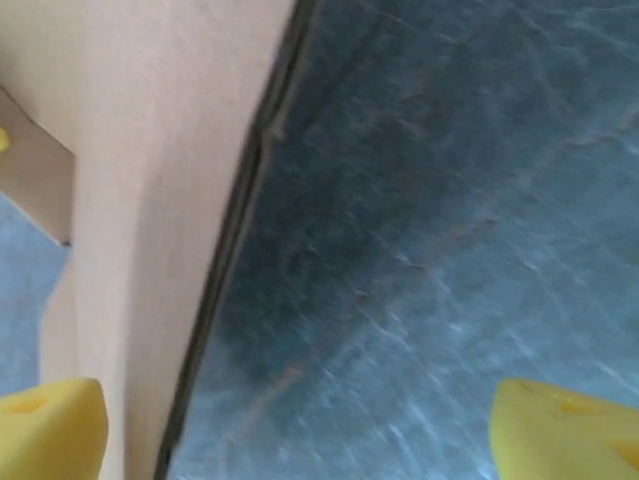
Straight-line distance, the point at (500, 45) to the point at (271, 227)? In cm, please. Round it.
13 centimeters
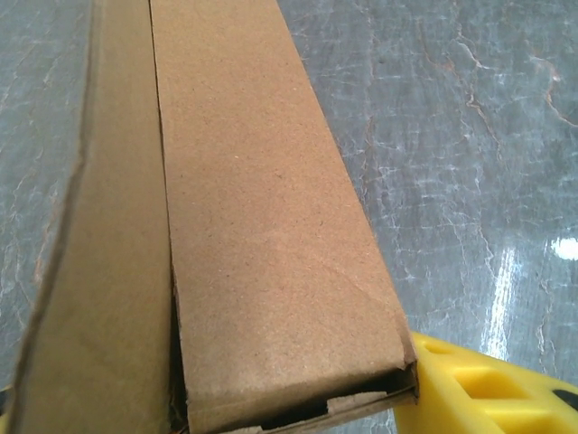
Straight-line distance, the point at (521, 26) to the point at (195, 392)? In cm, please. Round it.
43 centimeters
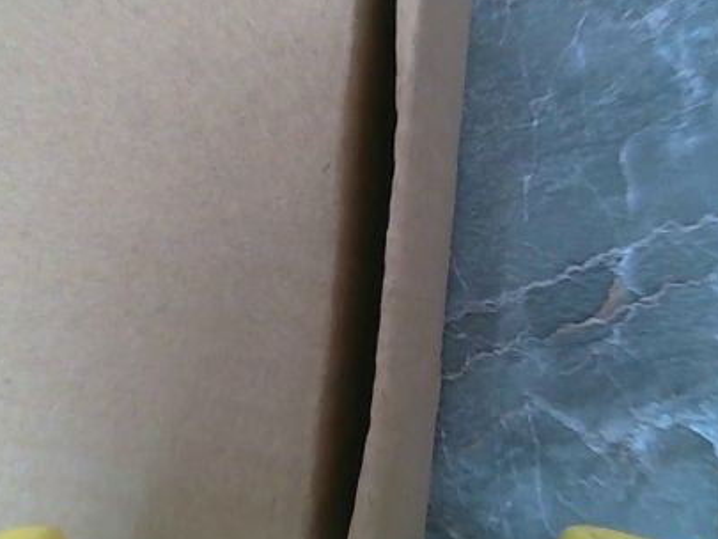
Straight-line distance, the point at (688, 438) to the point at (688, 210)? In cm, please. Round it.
4 centimeters
